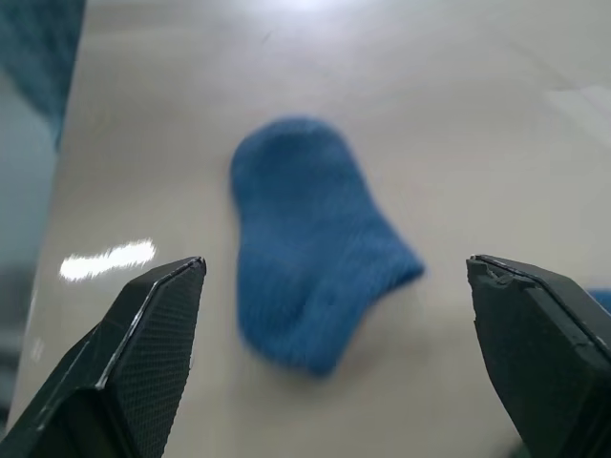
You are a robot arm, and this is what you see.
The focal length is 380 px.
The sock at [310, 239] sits 18.9 centimeters from the camera.
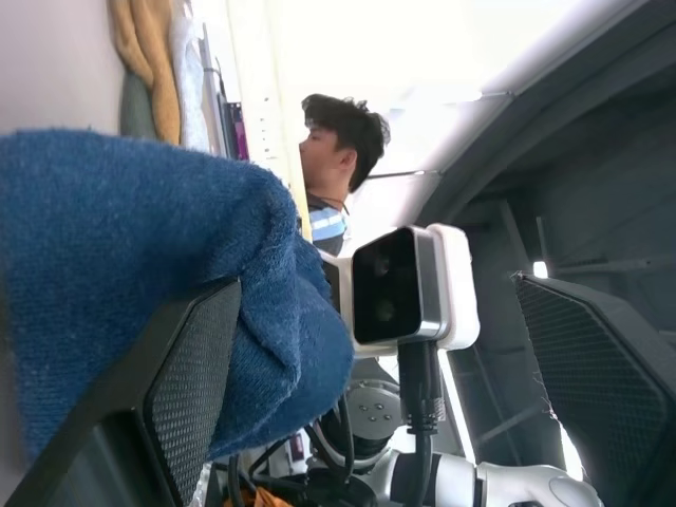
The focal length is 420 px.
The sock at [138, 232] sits 9.1 centimeters from the camera.
